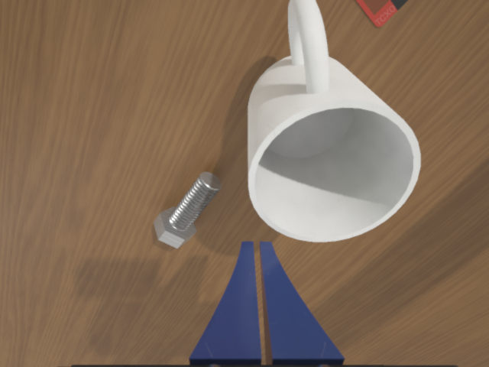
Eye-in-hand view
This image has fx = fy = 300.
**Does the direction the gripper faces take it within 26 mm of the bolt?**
nope

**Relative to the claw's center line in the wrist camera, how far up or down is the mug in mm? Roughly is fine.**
It's 17 mm up.

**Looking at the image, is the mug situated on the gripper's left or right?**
Pretty sure it's right.

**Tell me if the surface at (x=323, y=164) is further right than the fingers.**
yep

